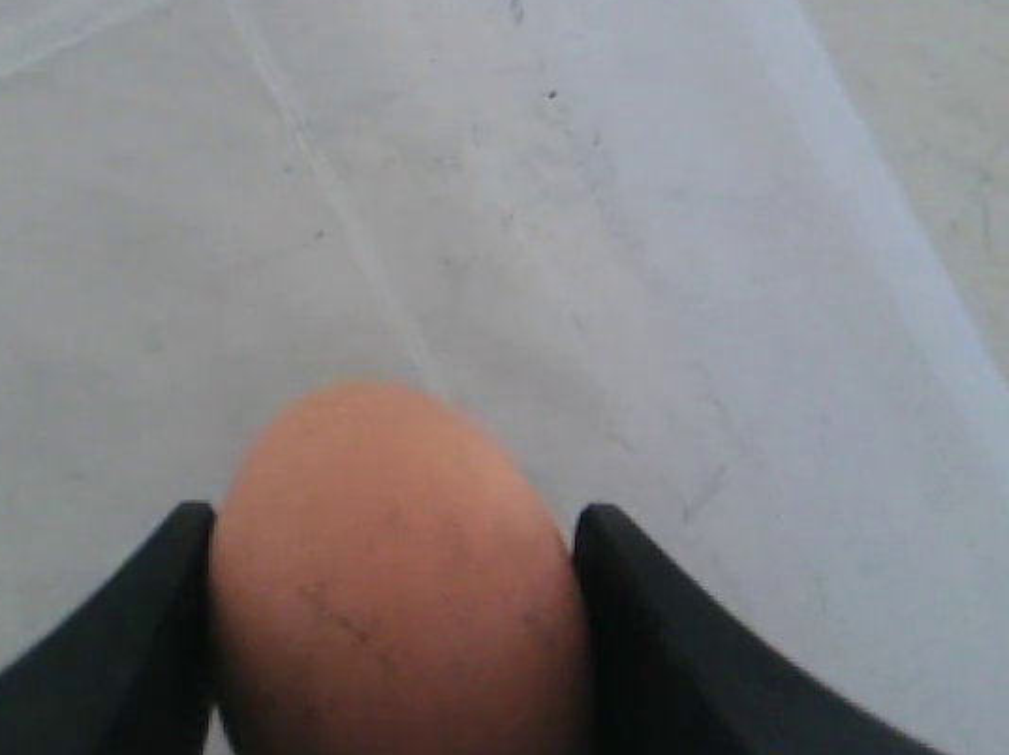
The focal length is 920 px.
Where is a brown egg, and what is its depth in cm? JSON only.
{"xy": [401, 637], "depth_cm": 8.6}
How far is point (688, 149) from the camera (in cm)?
15.3
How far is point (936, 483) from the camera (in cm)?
14.8
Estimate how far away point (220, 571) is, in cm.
9.8
